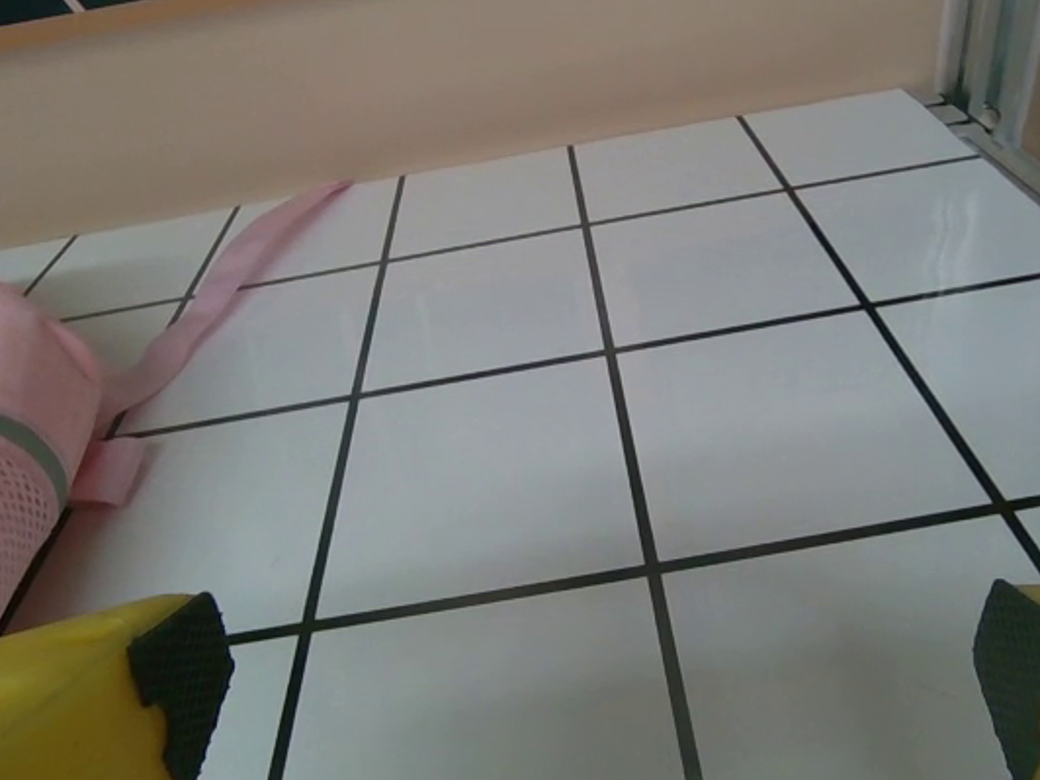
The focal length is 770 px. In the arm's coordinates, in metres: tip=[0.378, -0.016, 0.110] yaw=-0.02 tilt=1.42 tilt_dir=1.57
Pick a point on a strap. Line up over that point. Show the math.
Strap: at (227, 290)
Where the gripper would land: below the picture
Gap right in the picture ~ -0.194 m
Gap up in the picture ~ 0.270 m
Picture right, in the arm's axes = (cos(yaw), sin(yaw)) = (cos(-0.02), sin(-0.02)) = (1.000, -0.020)
Picture up, in the arm's axes = (-sin(yaw), cos(yaw)) = (0.020, 1.000)
Move = gap right * picture right + gap up * picture up = -0.194 * (1.000, -0.020) + 0.270 * (0.020, 1.000) = (-0.189, 0.274) m
Target = tip + move = (0.378, -0.016) + (-0.189, 0.274) = (0.189, 0.258) m
Length of the move = sqrt((-0.189)**2 + 0.274**2) = 0.333 m
Already lined up (within 0.02 m)? 0.333 >= 0.02, so no
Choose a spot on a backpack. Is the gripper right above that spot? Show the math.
Backpack: at (8, 458)
Where the gripper would land: below the picture
Gap right in the picture ~ -0.177 m
Gap up in the picture ~ 0.105 m
Picture right, in the arm's axes = (cos(yaw), sin(yaw)) = (cos(-0.02), sin(-0.02)) = (1.000, -0.020)
Picture up, in the arm's axes = (-sin(yaw), cos(yaw)) = (0.020, 1.000)
Move = gap right * picture right + gap up * picture up = -0.177 * (1.000, -0.020) + 0.105 * (0.020, 1.000) = (-0.175, 0.109) m
Target = tip + move = (0.378, -0.016) + (-0.175, 0.109) = (0.203, 0.093) m
Length of the move = sqrt((-0.175)**2 + 0.109**2) = 0.206 m
Lined up (within 0.02 m)? 0.206 >= 0.02, so no
